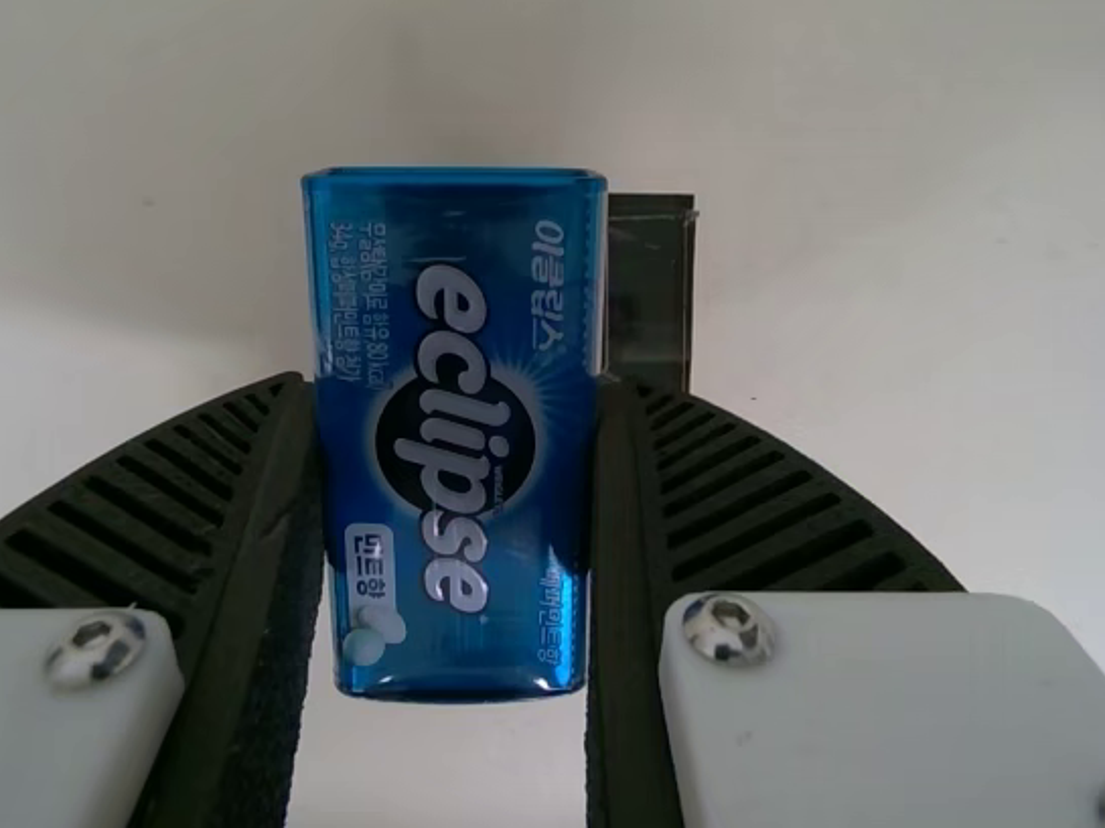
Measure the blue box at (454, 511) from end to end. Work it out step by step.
Real span ≈ 7.6 cm
Edge pixels: (454, 169), (454, 699)
Span in the image = 699 - 169 = 530 px
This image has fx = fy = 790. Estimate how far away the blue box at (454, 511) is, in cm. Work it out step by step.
Distance = focal length × real span / span in the image = 790 × 7.6 / 530 = 11.3 cm
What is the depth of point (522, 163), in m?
0.15
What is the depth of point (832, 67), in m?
0.15
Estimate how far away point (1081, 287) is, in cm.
16.6
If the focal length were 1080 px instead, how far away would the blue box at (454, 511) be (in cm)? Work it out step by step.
Distance = focal length × real span / span in the image = 1080 × 7.6 / 530 = 15.5 cm
